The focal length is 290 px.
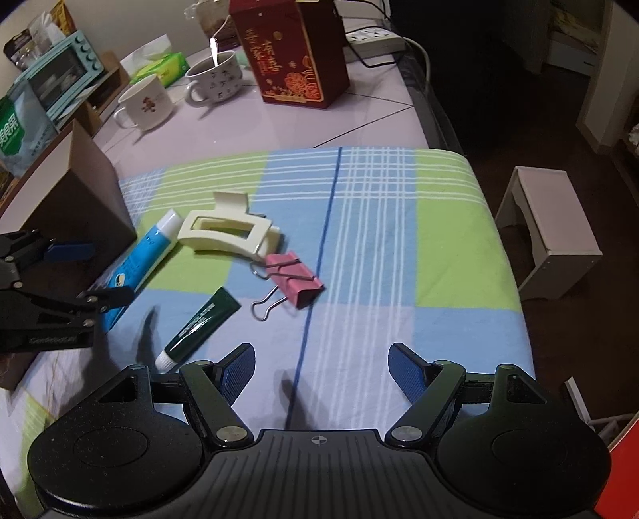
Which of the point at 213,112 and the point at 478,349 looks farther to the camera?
the point at 213,112

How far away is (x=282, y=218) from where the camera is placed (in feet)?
0.83

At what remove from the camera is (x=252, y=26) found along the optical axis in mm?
249

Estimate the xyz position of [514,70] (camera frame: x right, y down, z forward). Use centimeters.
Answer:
(154.5, -161.1, 154.1)

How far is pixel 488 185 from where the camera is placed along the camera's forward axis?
111.7 centimetres

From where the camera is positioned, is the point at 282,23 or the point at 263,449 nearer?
the point at 263,449

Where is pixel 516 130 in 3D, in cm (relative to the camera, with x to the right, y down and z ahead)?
(109.4, -79.8, 123.5)

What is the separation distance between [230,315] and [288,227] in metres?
0.09

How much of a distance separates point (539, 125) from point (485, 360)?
185.8 centimetres

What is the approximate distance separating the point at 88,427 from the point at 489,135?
1703 mm

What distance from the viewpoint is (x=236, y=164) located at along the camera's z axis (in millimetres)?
303

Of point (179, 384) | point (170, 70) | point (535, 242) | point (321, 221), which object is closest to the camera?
point (179, 384)

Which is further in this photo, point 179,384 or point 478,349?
point 478,349

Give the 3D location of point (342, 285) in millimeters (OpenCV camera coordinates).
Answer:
(17, 7, 215)

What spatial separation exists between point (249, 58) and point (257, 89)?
10.1cm

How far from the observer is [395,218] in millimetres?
232

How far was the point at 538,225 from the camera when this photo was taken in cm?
64.6

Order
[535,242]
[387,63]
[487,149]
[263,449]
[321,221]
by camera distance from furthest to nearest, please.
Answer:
1. [487,149]
2. [535,242]
3. [387,63]
4. [321,221]
5. [263,449]

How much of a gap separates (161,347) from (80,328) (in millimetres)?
84

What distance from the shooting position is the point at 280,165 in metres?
0.29

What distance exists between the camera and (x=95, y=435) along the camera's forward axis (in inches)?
1.78

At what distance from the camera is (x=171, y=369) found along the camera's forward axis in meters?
0.21

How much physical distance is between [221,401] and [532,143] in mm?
1778
